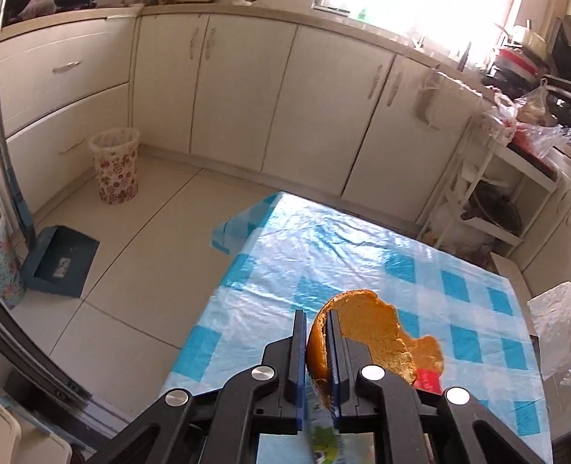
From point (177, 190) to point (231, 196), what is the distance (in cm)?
23.9

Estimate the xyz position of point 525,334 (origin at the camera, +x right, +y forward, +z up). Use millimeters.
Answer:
(405, 315, -170)

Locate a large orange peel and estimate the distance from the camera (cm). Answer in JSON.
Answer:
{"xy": [369, 329], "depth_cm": 13.3}

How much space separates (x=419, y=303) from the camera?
336 millimetres

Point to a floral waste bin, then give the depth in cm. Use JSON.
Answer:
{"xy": [115, 164], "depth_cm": 86.6}

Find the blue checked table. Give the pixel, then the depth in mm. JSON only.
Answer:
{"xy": [268, 266], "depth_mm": 331}

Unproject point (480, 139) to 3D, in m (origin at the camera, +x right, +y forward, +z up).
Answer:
(0.666, 0.753, 0.338)

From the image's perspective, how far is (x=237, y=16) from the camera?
2.648 ft

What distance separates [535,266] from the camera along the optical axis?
702mm

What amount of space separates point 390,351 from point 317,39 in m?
1.022

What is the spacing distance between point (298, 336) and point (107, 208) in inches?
43.98

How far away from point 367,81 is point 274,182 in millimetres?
585

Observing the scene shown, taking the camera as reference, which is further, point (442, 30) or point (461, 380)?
point (442, 30)

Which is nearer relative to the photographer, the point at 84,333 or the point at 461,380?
the point at 461,380

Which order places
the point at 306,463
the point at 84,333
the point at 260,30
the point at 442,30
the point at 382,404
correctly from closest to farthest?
1. the point at 382,404
2. the point at 306,463
3. the point at 84,333
4. the point at 260,30
5. the point at 442,30

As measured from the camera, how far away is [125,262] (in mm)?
785

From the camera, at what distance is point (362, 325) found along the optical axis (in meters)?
0.133

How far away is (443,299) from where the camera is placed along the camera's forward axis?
13.76 inches

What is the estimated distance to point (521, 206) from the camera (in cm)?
84.2

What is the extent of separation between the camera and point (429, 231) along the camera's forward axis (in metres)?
1.003

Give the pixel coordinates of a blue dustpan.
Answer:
(62,262)
